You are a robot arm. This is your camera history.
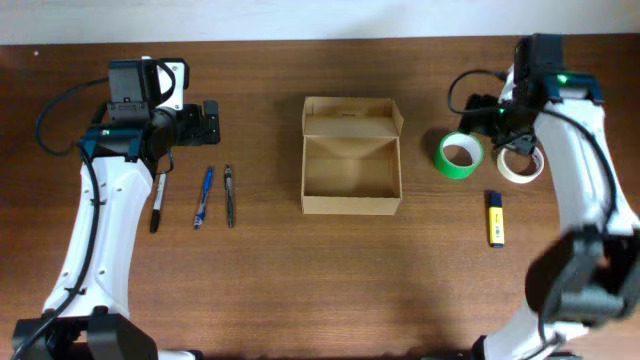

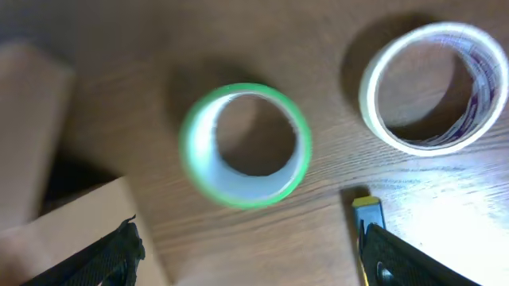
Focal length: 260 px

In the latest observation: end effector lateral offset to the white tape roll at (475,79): 17 cm right.
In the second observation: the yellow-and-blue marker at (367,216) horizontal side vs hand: Right.
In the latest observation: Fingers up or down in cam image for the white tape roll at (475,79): Up.
